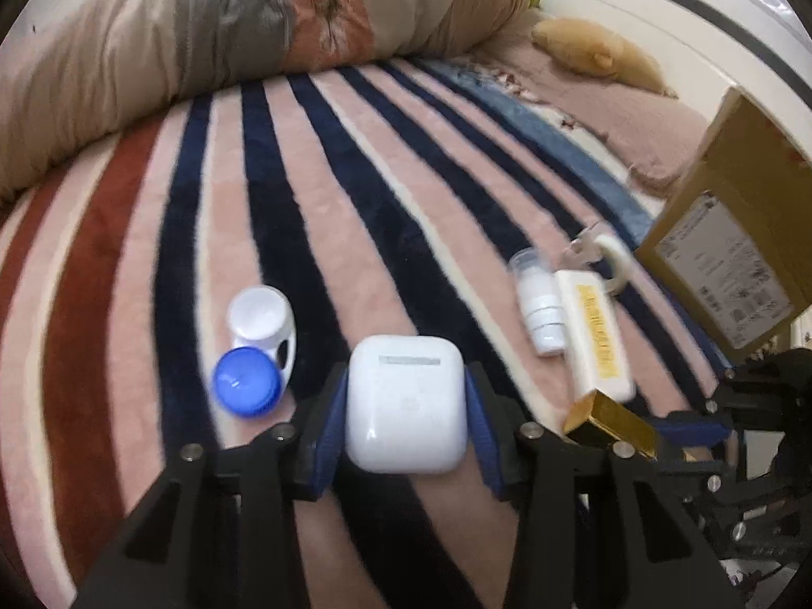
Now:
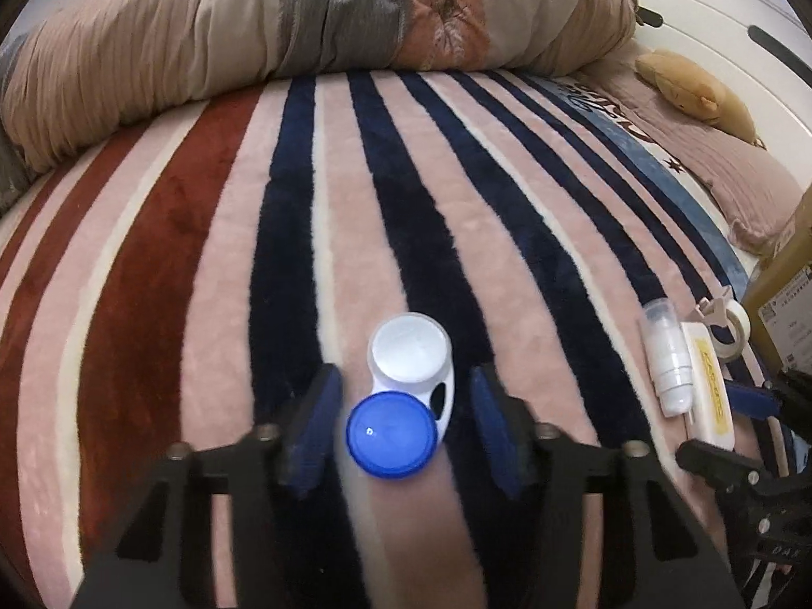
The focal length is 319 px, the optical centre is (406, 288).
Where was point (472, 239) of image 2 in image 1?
[321, 220]
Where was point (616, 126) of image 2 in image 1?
[505, 95]
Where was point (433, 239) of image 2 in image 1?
[288, 226]
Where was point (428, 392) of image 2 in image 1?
[274, 348]
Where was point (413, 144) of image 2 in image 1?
[285, 146]
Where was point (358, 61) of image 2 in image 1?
[250, 73]
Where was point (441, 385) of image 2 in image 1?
[284, 341]
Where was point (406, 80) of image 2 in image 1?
[294, 83]
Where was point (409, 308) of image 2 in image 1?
[263, 283]
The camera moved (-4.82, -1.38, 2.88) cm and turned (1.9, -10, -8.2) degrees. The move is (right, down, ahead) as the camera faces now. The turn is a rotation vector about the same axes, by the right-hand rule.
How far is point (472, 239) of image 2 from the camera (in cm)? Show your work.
Same point in image 1: (321, 220)
Lens distortion: small
With the camera's turn undone = (321, 220) rotated by (-1.9, 10, 8.2) degrees = (388, 226)
Disparity in x = 388 − 472 = -84 px
Pixels from centre = 388 − 406 = -18 px
Depth = (focal length × move right − pixels from centre × move ahead) ÷ disparity = (319 × (-4.82) − (-18) × 2.88) ÷ (-84) = (-1537.58 − (-51.84)) ÷ (-84) = -1485.74 ÷ (-84) = 17.7 cm
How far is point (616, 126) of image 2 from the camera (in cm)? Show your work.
Same point in image 1: (505, 95)
Lens distortion: too large to triangulate
Estimated depth ≈ 34.0 cm
